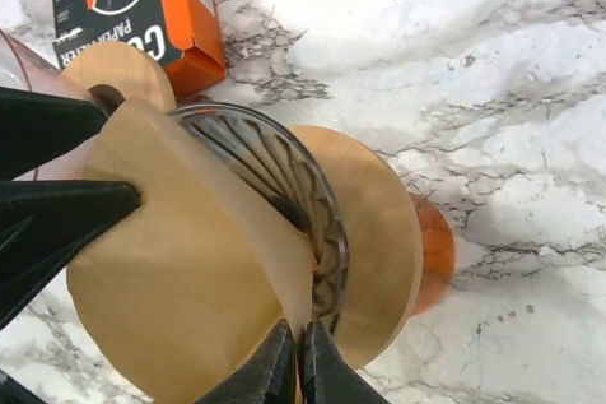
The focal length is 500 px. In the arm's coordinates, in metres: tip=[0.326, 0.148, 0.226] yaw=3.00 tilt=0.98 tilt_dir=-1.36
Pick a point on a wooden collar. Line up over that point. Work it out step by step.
Wooden collar: at (374, 250)
Where the gripper would land: (385, 313)
Gap right in the image ≈ -0.004 m
Gap up in the image ≈ 0.027 m
Image right, in the arm's axes = (cos(yaw), sin(yaw)) = (cos(3.00), sin(3.00)) = (-0.990, 0.141)
Image up, in the arm's axes = (-sin(yaw), cos(yaw)) = (-0.141, -0.990)
Move = gap right × image right + gap up × image up = -0.004 × (-0.990, 0.141) + 0.027 × (-0.141, -0.990) = (0.000, -0.027) m
Target = tip + move = (0.326, 0.148) + (0.000, -0.027) = (0.326, 0.121) m
Length of the move = √(0.000² + (-0.027)²) = 0.027 m
Lined up already (within 0.02 m)? 0.027 ≥ 0.02, so no
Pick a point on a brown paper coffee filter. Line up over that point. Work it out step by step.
Brown paper coffee filter: at (177, 275)
Where the gripper would land: (385, 313)
Gap right in the image ≈ -0.047 m
Gap up in the image ≈ 0.018 m
Image right, in the arm's axes = (cos(yaw), sin(yaw)) = (cos(3.00), sin(3.00)) = (-0.990, 0.141)
Image up, in the arm's axes = (-sin(yaw), cos(yaw)) = (-0.141, -0.990)
Move = gap right × image right + gap up × image up = -0.047 × (-0.990, 0.141) + 0.018 × (-0.141, -0.990) = (0.044, -0.024) m
Target = tip + move = (0.326, 0.148) + (0.044, -0.024) = (0.370, 0.124) m
Length of the move = √(0.044² + (-0.024)²) = 0.050 m
Lined up already (within 0.02 m)? 0.050 ≥ 0.02, so no
